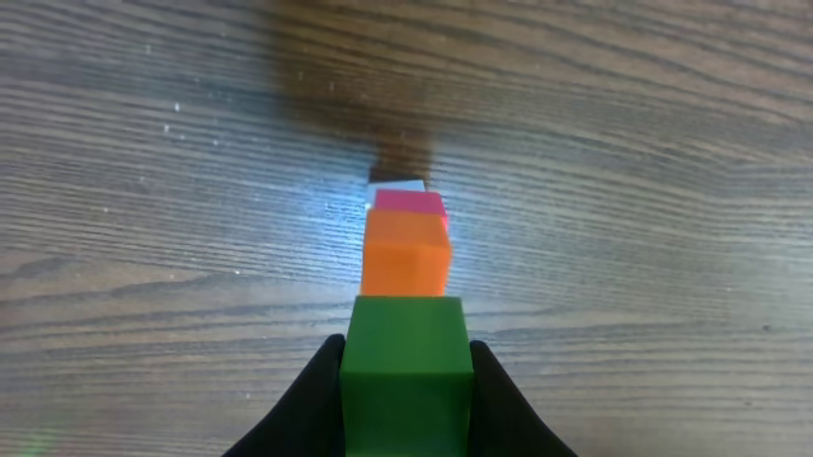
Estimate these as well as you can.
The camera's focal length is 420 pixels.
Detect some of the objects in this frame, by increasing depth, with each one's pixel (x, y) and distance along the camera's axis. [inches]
- orange block: [404, 253]; 4.9 in
- pink block: [410, 201]; 6.0 in
- light blue block: [417, 185]; 7.4 in

